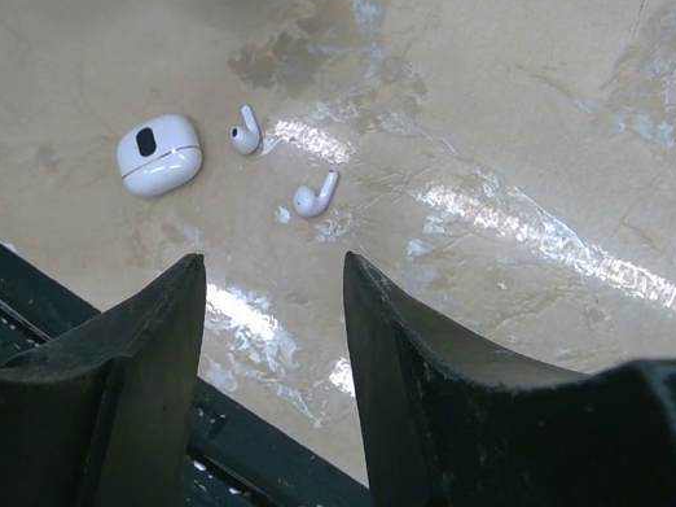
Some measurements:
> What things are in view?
White case, two white earbuds, dark gripper fingers, worn surface
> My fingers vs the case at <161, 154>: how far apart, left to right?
Left: 6.8 cm
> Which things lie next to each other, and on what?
Two white earbuds lie next to a white case on a worn beige surface.
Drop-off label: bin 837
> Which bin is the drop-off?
Bin 837
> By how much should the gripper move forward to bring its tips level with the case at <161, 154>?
13.5 cm
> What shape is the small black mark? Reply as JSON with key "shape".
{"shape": "oval"}
